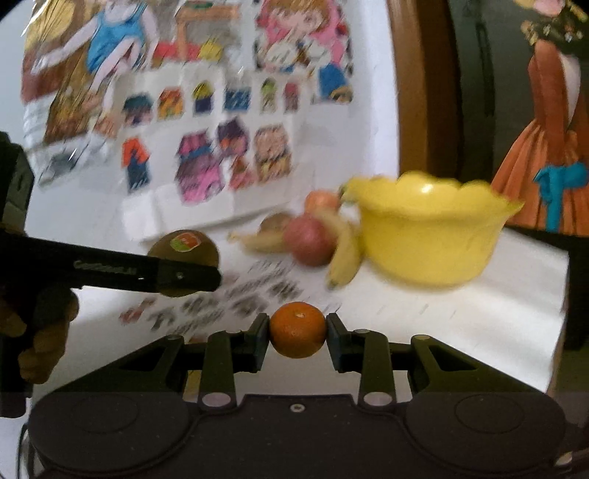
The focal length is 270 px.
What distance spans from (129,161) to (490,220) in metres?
0.465

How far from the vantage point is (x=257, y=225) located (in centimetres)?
50.0

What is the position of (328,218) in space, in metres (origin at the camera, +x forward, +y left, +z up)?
(0.368, -0.042, 0.048)

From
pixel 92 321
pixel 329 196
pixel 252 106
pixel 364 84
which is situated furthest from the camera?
pixel 364 84

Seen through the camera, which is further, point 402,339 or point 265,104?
point 265,104

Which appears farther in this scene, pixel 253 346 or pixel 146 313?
pixel 146 313

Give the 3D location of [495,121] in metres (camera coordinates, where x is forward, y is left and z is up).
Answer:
(0.581, -0.579, 0.389)

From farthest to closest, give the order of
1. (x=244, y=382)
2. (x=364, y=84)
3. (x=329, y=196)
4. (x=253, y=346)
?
(x=364, y=84), (x=329, y=196), (x=244, y=382), (x=253, y=346)

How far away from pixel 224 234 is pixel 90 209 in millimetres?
233

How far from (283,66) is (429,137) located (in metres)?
0.366

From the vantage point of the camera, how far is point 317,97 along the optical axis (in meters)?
0.500

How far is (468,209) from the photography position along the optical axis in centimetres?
35.9

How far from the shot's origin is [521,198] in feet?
2.106

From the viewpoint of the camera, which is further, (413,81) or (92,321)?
(413,81)

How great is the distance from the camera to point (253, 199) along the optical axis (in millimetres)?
477

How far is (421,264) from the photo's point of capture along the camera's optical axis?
27.9cm

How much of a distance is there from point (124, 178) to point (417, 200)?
451mm

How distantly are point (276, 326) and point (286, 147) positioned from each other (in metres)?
0.439

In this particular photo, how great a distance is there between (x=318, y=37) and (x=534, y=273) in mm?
592

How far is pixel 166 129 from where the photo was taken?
0.351 m

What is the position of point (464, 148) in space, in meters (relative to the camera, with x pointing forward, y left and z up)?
(0.659, -0.492, 0.312)

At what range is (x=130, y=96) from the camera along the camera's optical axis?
296 millimetres

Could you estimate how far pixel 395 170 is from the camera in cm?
64.4
